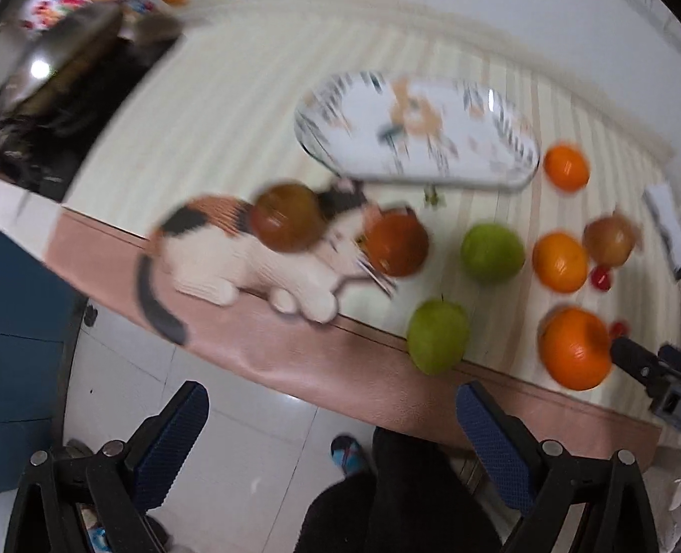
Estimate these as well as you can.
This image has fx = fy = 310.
more distant: the spot at [160, 480] or the spot at [100, 181]: spot at [100, 181]
the spot at [559, 313] observed depth (mm): 224
estimated depth of the spot at [421, 163] (mm): 297
sensor-to-spot at [439, 355] distance (mm): 217
